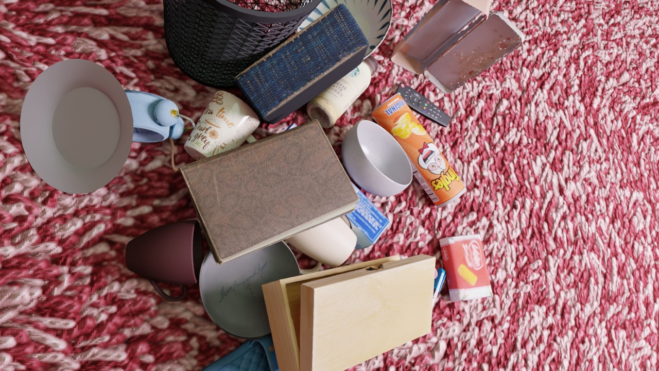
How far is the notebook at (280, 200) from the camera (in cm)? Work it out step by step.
Edges: (199, 217), (341, 163)
Physical size parallel to the image plane: about 21.3 cm
Size in pixels = sqrt((341 - 199)^2 + (217 - 163)^2) = 152 px
Focal length: about 470 px
Depth = focal length * physical size / size in pixels = 470 * 21.3 / 152 = 65.9 cm
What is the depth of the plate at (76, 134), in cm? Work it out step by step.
Edges: (76, 58), (76, 193)
Physical size parallel to the image plane: about 17.6 cm
Size in pixels = 193 - 58 = 135 px
Depth = focal length * physical size / size in pixels = 470 * 17.6 / 135 = 61.3 cm
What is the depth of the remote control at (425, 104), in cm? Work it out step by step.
Edges: (397, 88), (449, 123)
Physical size parallel to the image plane: about 12.1 cm
Size in pixels = sqrt((449 - 397)^2 + (123 - 88)^2) = 63 px
Depth = focal length * physical size / size in pixels = 470 * 12.1 / 63 = 90.3 cm
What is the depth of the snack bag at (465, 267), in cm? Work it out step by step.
Edges: (459, 235), (472, 299)
Physical size parallel to the image plane: about 11.6 cm
Size in pixels = sqrt((472 - 459)^2 + (299 - 235)^2) = 65 px
Depth = focal length * physical size / size in pixels = 470 * 11.6 / 65 = 83.9 cm
